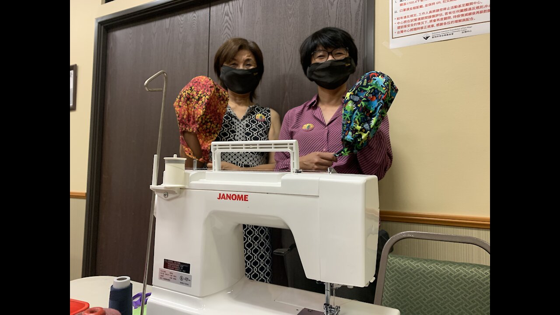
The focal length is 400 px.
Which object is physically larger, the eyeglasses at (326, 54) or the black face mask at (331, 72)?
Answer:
black face mask
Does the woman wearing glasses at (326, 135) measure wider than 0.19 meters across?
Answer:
Yes
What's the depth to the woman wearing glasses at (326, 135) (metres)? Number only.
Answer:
1.35
